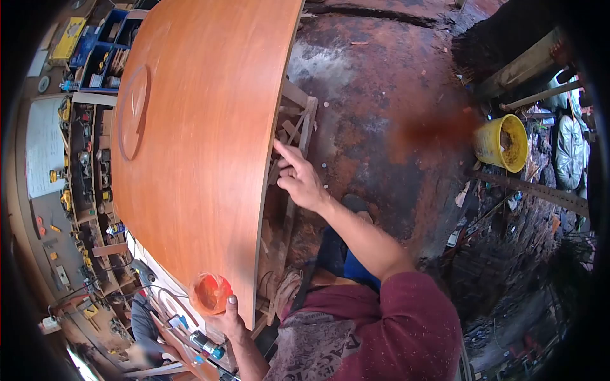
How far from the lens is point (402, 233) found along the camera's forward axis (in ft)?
3.969

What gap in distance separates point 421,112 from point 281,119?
914 mm

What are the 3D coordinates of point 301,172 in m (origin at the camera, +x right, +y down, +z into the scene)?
(-0.006, -0.026, 0.362)

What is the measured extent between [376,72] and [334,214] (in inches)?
43.45

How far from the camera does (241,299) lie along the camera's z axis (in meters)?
0.474

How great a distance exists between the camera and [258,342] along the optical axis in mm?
1546

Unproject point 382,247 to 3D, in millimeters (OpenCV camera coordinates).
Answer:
(159, 124, 366)

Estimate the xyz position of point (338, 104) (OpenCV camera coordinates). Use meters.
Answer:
(0.214, -0.520, 1.148)

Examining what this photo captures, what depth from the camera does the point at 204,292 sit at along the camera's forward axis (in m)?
0.313

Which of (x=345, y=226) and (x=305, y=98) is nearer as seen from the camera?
(x=345, y=226)

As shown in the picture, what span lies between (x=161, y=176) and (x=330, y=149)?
3.169 feet

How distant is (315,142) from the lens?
1247mm

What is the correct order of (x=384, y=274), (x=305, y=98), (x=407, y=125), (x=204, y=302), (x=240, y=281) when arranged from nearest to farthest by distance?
(x=204, y=302) < (x=384, y=274) < (x=240, y=281) < (x=305, y=98) < (x=407, y=125)

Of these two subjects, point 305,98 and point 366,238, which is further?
point 305,98

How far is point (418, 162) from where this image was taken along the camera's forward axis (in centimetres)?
105.2

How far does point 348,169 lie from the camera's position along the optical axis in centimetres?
121.0

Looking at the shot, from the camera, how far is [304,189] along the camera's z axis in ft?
1.161

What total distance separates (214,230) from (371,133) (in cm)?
102.3

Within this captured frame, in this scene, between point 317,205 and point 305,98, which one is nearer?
point 317,205

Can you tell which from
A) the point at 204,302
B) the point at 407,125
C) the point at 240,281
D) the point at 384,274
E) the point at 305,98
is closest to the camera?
the point at 204,302

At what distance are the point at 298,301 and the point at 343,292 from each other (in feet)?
0.375

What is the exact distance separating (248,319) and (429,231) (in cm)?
120.4

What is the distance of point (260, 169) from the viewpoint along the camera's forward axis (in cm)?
38.2
